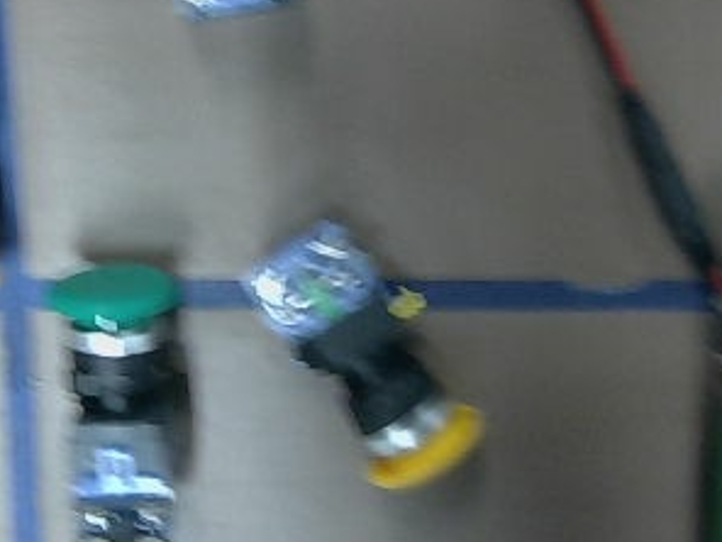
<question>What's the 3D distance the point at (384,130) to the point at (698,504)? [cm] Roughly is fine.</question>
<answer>16 centimeters</answer>
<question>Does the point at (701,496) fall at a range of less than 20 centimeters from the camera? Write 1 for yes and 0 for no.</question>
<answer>0</answer>
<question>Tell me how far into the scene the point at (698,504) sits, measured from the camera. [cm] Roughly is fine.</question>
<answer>38 centimeters</answer>
